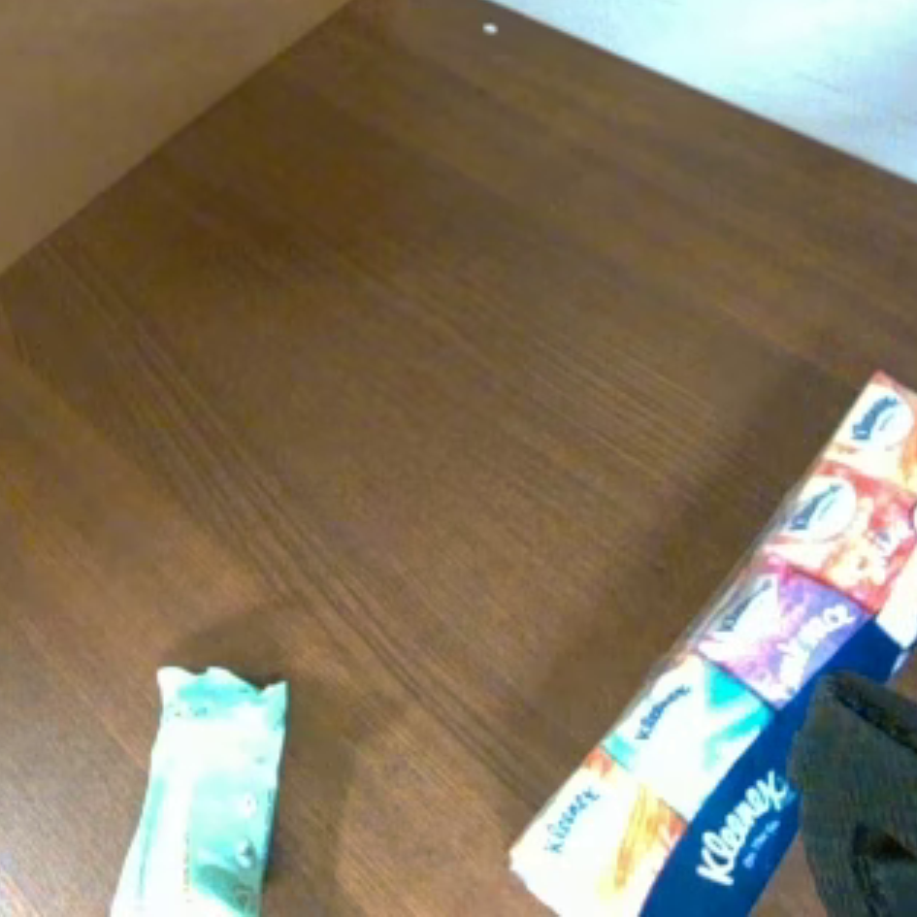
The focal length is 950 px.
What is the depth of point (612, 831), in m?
0.34
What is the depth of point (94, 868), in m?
0.42
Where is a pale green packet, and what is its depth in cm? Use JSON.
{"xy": [193, 874], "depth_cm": 36.6}
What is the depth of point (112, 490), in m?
0.52
